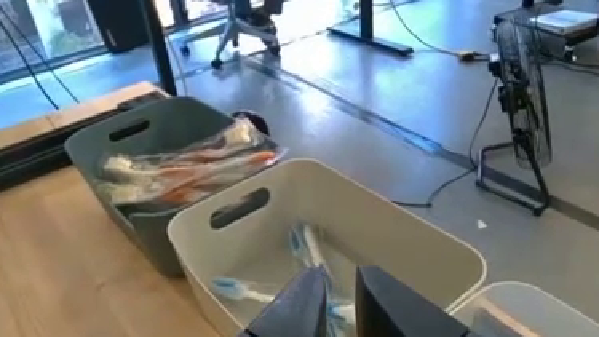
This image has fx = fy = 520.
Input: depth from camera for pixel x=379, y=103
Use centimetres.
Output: 262.2
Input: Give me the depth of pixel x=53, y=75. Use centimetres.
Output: 333.3
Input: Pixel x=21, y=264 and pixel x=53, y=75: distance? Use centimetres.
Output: 322.4
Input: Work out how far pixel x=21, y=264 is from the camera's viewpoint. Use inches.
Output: 18.6
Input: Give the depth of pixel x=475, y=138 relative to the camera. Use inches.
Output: 88.0
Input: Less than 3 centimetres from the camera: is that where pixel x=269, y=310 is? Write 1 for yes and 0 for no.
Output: 0
